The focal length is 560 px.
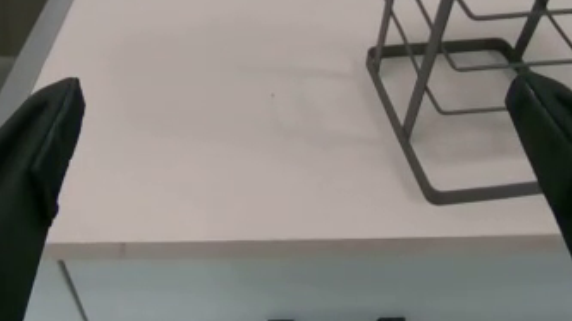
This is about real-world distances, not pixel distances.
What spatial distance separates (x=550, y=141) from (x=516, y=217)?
26.9 centimetres

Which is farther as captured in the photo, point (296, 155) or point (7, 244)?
point (296, 155)

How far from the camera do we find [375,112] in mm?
429

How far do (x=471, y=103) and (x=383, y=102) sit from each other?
7.0cm

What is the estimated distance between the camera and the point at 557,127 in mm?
110

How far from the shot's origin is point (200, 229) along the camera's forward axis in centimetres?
35.1

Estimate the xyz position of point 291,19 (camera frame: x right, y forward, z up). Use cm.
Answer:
(0.5, 51.2, 13.2)

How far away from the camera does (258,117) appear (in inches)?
16.68

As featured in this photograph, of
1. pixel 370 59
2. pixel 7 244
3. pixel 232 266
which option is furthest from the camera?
pixel 370 59

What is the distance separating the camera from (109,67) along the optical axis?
0.455 meters

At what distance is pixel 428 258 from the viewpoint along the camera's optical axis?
35.2 centimetres

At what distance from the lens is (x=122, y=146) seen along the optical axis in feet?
1.299

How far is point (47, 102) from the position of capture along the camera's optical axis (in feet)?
0.368

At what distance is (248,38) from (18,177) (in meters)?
0.414

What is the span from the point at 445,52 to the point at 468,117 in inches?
3.34

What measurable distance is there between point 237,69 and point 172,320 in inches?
8.01

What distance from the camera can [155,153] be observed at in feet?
1.292

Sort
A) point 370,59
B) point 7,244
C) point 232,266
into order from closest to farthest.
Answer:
point 7,244, point 232,266, point 370,59

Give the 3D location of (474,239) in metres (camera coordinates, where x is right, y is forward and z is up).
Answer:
(0.115, 0.351, -0.047)

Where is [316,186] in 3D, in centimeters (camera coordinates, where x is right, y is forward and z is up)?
(2.1, 37.9, -1.6)

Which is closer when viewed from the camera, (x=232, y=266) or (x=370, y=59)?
(x=232, y=266)

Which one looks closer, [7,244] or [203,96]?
[7,244]

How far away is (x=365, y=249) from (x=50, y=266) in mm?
192
